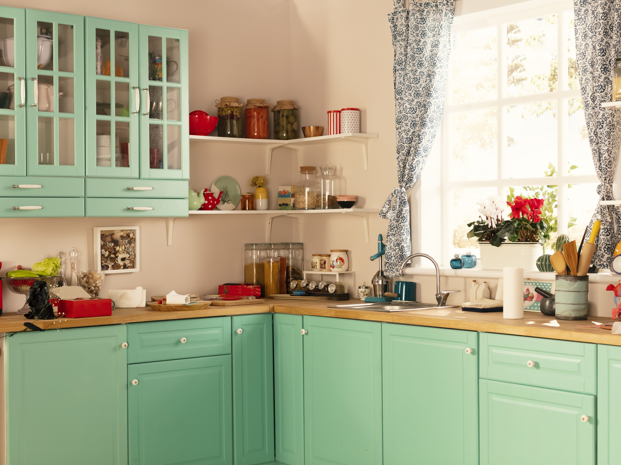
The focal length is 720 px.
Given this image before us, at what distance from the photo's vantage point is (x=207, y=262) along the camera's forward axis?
4433 mm

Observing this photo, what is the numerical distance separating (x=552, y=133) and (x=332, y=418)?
72.2 inches

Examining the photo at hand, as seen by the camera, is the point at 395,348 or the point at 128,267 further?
the point at 128,267

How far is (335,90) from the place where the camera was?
4481mm

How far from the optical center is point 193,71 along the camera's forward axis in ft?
14.4

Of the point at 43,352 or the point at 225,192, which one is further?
the point at 225,192

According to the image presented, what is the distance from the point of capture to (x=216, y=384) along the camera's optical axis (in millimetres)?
3740

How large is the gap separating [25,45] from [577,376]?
291 cm

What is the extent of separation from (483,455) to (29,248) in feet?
8.21

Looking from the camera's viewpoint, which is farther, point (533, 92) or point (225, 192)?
point (225, 192)

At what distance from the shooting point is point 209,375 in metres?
3.72

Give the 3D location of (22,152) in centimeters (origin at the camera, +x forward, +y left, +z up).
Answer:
(348, 138, 39)

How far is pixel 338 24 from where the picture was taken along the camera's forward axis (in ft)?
14.7

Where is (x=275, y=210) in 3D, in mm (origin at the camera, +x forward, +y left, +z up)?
(4620, 225, 143)

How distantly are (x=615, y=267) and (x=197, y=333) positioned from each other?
2028mm

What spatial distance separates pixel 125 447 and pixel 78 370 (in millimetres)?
449

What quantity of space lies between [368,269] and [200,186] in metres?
1.14

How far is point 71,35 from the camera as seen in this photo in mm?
3637

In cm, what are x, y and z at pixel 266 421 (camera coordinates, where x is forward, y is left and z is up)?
(391, 24, -103)

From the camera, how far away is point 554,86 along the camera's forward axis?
3.70 m

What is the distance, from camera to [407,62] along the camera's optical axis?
156 inches
